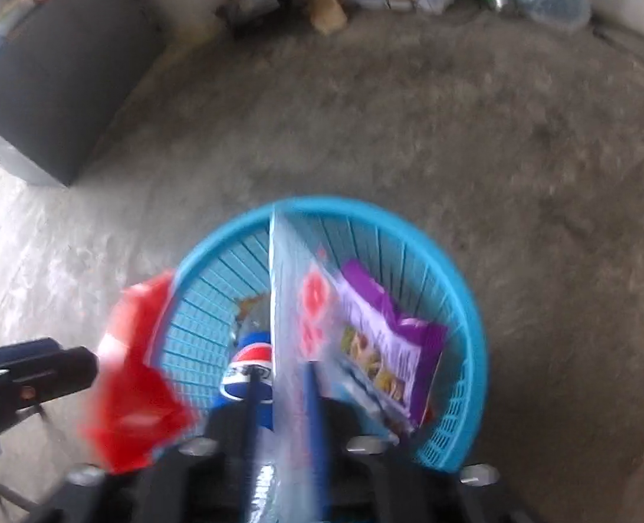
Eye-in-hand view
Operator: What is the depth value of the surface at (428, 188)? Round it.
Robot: 0.50 meters
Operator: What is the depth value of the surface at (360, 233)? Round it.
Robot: 0.28 meters
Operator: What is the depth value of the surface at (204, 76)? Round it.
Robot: 0.77 meters
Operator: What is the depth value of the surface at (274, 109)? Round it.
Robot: 0.64 meters
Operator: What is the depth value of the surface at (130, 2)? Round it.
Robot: 0.74 meters
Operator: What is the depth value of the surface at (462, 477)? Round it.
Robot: 0.07 meters
